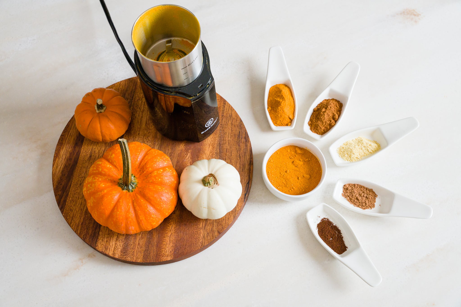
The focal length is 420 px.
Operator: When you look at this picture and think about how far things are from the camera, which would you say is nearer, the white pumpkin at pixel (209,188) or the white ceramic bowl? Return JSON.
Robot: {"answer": "white pumpkin"}
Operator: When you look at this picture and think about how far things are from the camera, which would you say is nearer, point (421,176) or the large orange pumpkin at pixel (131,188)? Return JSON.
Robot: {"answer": "large orange pumpkin at pixel (131,188)"}
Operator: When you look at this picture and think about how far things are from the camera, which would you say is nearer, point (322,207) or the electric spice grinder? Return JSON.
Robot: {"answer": "electric spice grinder"}
